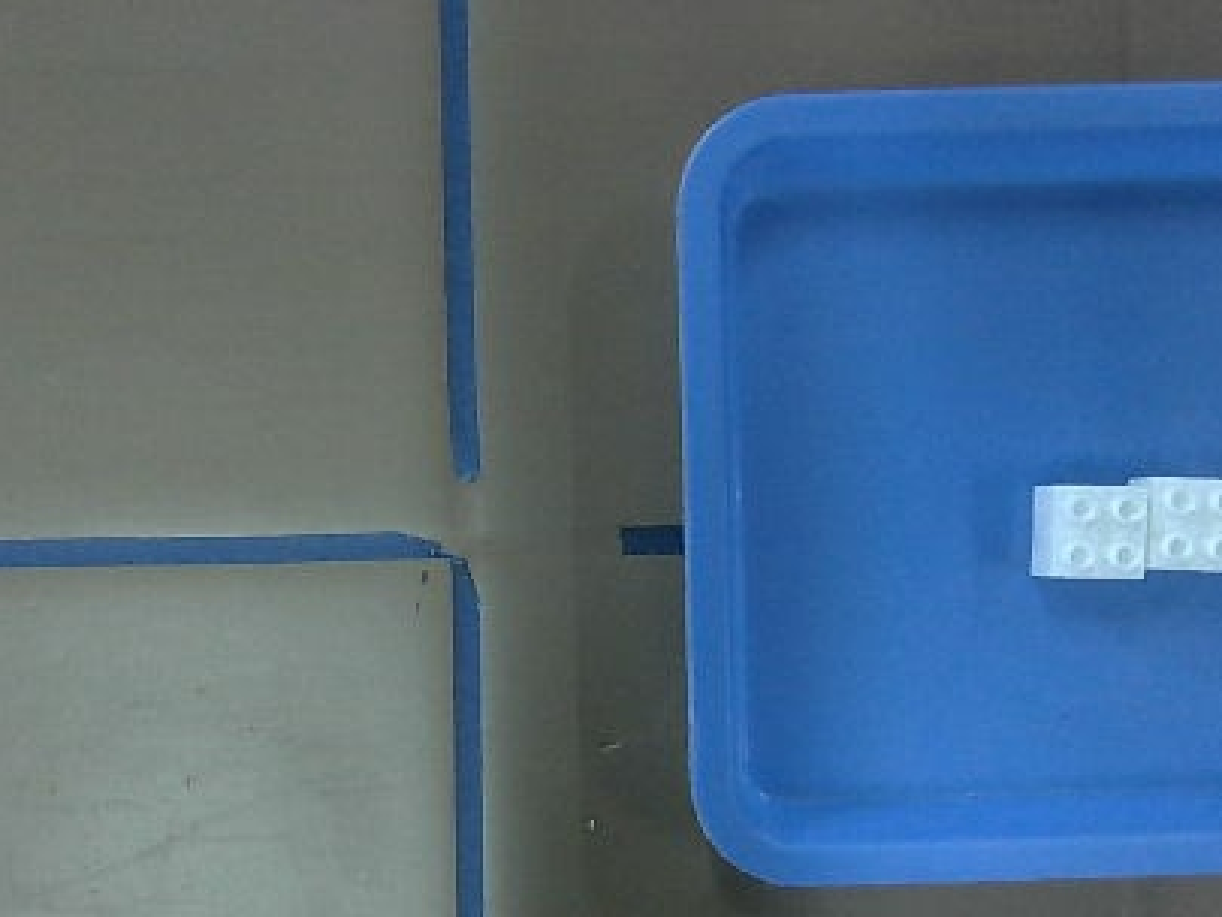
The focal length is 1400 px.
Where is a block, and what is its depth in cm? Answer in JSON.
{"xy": [1090, 529], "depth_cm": 48.1}
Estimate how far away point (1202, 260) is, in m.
0.495
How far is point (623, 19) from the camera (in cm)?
49.4
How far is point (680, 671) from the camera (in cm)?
50.5
